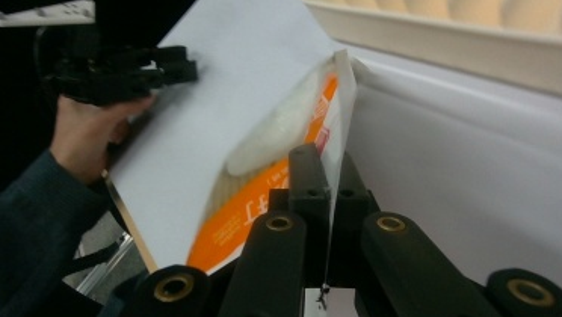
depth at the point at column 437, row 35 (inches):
7
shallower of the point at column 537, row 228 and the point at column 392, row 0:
point at column 537, row 228
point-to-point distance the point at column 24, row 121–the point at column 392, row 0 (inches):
39
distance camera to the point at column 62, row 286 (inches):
15
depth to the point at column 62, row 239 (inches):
14
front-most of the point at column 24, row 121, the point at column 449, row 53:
point at column 449, row 53
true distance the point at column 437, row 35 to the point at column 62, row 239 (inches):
15
